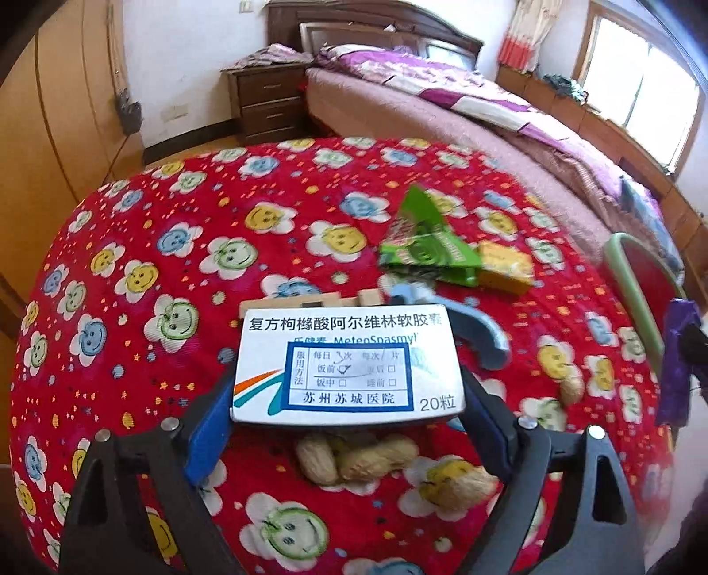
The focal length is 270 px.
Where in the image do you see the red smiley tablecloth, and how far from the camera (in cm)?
(176, 230), 17.6 cm

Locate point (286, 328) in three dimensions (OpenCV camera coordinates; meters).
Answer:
(-0.026, 0.015, 0.107)

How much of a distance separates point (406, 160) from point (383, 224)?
120 millimetres

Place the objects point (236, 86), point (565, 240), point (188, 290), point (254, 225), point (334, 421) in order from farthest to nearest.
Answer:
point (236, 86)
point (565, 240)
point (254, 225)
point (188, 290)
point (334, 421)

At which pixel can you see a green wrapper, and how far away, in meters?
[424, 246], 0.177 meters

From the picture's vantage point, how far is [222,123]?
4.594 feet

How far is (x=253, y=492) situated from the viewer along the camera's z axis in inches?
3.49

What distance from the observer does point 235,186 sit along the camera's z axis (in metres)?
0.210

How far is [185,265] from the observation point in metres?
0.157

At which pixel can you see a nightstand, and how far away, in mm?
[265,102], 1204 mm

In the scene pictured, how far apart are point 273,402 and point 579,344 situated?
0.199m

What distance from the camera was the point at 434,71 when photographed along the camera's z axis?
127.7 cm

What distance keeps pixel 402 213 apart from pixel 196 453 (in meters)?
0.171

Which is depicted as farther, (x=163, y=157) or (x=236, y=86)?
(x=163, y=157)

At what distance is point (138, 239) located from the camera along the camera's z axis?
16.8cm

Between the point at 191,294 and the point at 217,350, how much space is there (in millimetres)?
43

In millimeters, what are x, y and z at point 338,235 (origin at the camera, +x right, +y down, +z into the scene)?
(-8, -39, 184)

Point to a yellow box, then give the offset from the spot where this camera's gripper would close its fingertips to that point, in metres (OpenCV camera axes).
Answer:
(505, 267), offset (0.101, -0.051, 0.026)

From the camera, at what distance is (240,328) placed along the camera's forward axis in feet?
0.443

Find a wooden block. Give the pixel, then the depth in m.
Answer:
[305,300], 0.141 m

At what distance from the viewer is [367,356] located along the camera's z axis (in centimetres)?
10.1

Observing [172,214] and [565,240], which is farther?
[565,240]

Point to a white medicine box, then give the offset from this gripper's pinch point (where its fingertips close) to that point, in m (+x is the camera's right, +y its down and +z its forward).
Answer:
(348, 361), offset (-0.001, -0.009, -0.031)
